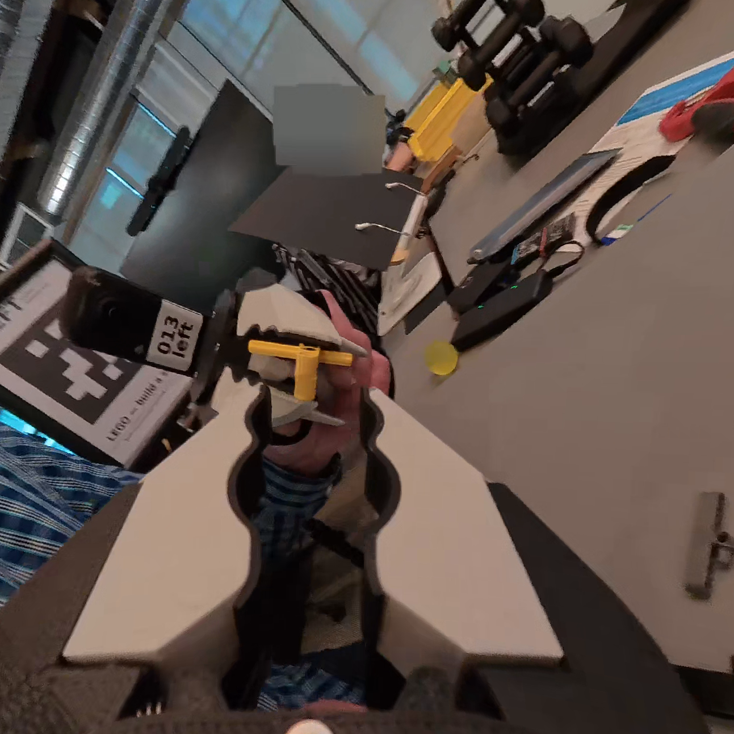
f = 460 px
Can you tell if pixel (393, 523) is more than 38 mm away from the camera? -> Yep.
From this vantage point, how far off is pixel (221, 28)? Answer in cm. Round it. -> 438 cm.
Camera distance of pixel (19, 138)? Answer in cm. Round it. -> 390 cm.
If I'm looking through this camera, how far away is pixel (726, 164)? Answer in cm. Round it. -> 46 cm.
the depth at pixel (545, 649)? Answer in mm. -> 61 mm.
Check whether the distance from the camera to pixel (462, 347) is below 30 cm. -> Nope.
